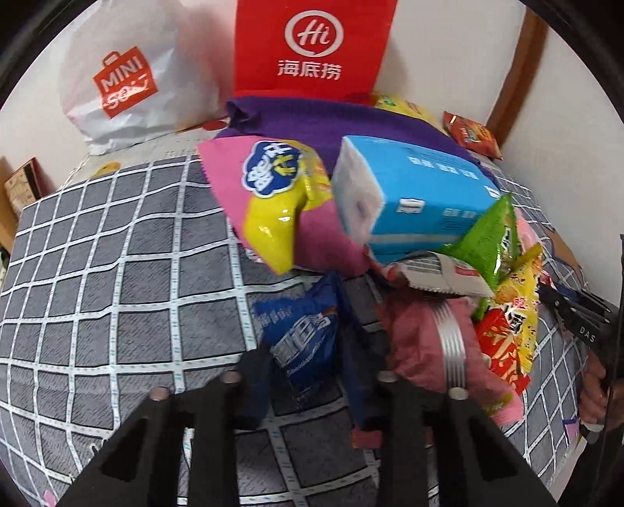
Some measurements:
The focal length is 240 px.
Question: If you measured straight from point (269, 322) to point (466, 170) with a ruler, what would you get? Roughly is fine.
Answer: 204 millimeters

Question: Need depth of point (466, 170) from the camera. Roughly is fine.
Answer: 165 millimeters

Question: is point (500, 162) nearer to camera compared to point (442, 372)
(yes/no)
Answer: no

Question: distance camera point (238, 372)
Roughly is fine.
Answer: 78 millimeters

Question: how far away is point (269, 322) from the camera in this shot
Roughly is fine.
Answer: 97 millimeters

